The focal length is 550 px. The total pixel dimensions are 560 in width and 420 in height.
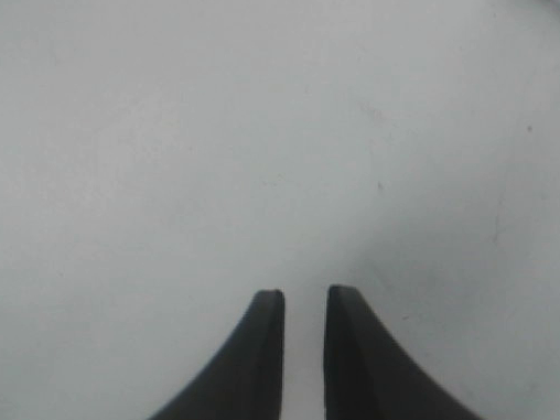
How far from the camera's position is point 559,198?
25.7 centimetres

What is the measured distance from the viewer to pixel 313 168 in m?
0.25

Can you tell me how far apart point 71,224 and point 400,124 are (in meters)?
0.16

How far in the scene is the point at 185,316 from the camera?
0.25 meters

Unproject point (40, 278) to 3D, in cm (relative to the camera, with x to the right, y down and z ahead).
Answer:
(-10.5, 3.0, 25.0)

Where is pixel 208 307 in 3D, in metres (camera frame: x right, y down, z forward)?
(-0.032, 0.043, 0.251)

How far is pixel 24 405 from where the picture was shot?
9.77 inches

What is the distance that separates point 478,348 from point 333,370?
171 mm

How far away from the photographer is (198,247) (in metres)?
0.25

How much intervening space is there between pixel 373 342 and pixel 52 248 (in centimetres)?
19.6

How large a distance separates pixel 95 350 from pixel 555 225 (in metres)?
0.22

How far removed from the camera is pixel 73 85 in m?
0.25

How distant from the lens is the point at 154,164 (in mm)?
252

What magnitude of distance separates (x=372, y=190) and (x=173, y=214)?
92mm

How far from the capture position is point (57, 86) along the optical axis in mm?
253

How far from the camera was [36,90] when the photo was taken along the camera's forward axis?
0.829 ft

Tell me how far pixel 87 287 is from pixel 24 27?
0.12 meters

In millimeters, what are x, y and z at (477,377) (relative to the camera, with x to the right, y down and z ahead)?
(91, 77, 255)
